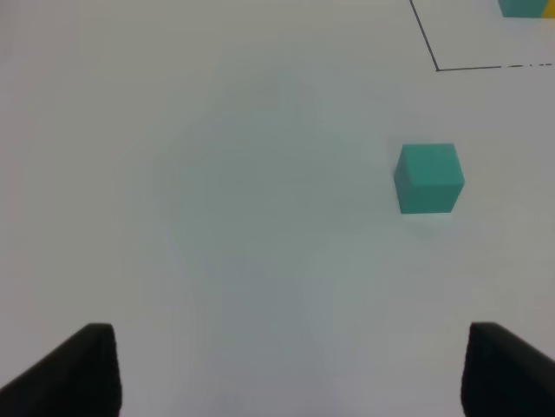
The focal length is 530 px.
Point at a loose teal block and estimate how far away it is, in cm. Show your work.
Position in the image: (429, 178)
Opposite edges: (428, 144), (430, 213)
Size in the image = sqrt((430 - 428)^2 + (213 - 144)^2) = 69 px
Actual size ≈ 4.7 cm
Distance from the camera = focal length * actual size / size in the image = 530 * 4.7 / 69 = 36.1 cm
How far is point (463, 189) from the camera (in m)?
0.380
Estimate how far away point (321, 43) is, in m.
0.473
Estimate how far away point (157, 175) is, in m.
0.385
